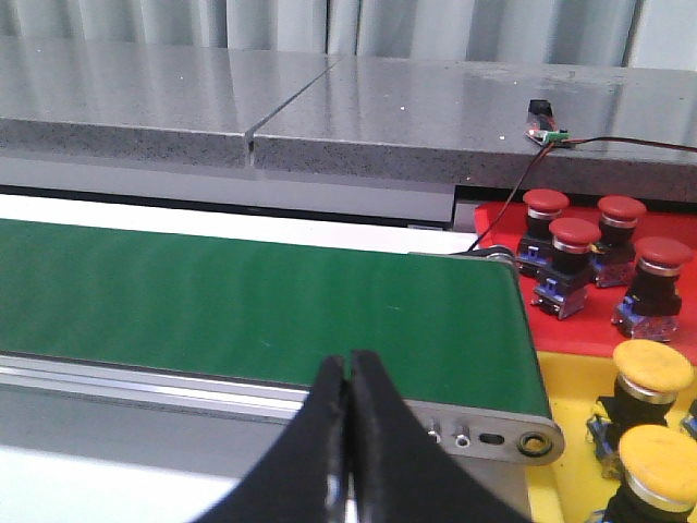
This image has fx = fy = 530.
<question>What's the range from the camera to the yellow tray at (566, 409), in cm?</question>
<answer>That's 35.4 cm.</answer>
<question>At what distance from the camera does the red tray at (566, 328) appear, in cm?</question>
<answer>Looks like 42.9 cm.</answer>
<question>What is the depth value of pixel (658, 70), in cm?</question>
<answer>101.8 cm.</answer>
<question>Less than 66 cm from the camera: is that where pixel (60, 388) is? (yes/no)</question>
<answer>Yes</answer>
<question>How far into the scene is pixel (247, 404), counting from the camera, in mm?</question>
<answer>272 mm or so.</answer>
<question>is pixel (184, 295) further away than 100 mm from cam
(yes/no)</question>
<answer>Yes</answer>
